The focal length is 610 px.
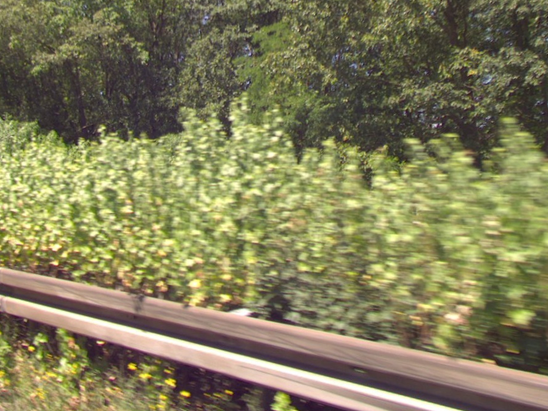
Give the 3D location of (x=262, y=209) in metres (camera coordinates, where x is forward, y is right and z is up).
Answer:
(3.03, -0.06, -0.02)

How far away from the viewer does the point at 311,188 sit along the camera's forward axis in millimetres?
3495

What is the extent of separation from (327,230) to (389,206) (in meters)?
0.31

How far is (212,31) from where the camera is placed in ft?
132

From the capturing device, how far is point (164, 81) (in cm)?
4703

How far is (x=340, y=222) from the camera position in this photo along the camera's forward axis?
3.47m

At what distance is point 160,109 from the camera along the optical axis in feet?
149

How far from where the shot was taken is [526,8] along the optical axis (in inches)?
923

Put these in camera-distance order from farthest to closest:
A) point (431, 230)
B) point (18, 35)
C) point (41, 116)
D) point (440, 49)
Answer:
point (41, 116)
point (18, 35)
point (440, 49)
point (431, 230)

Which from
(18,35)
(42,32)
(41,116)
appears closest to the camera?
(42,32)

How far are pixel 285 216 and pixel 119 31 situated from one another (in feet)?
132

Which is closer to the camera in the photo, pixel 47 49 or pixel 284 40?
pixel 284 40

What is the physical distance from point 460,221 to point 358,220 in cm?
62

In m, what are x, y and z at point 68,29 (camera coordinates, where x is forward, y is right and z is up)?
(43.76, -15.40, 12.77)

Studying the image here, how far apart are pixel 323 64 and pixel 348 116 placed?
11.4 feet

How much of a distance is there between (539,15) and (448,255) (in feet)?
84.2

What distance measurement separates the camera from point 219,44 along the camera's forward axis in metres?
39.8

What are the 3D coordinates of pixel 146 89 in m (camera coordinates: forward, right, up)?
(47.12, -10.00, 8.87)

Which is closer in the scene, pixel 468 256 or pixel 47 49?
pixel 468 256

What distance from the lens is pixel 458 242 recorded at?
2.92m

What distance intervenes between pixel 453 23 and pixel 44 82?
3536 cm

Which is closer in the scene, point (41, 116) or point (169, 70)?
point (169, 70)

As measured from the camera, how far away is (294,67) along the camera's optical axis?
2926cm
